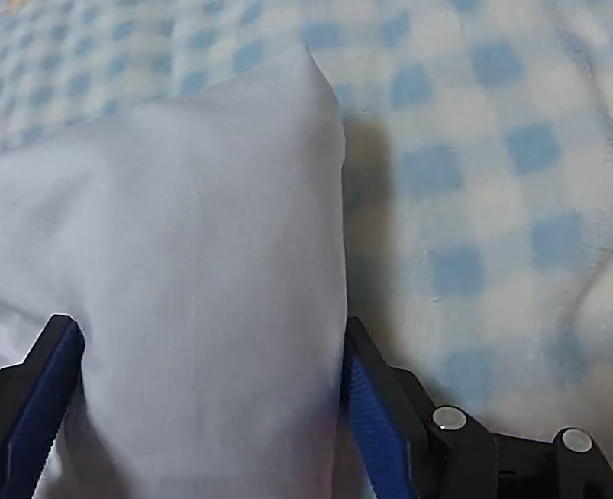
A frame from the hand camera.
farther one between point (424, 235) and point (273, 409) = Point (424, 235)
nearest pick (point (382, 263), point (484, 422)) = Point (484, 422)
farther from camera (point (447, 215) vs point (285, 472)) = Point (447, 215)
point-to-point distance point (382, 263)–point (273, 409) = 0.050 meters
